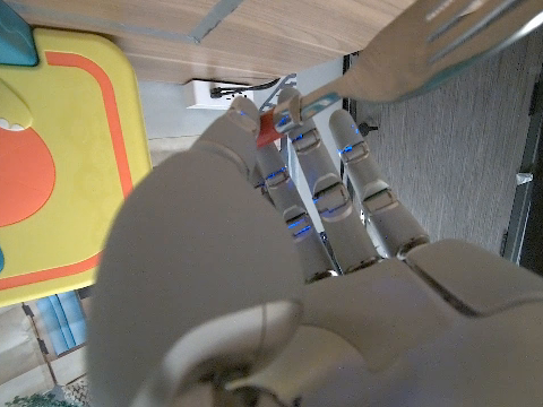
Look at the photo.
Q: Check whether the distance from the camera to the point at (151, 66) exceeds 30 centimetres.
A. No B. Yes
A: B
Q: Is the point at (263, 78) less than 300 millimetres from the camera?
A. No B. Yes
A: A
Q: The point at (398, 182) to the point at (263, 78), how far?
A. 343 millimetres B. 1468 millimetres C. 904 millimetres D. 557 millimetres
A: B
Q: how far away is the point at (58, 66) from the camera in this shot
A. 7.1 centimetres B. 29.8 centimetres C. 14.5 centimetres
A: B
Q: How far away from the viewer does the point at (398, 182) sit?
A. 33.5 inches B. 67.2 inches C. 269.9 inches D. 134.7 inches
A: B
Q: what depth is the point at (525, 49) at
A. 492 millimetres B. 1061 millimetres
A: B
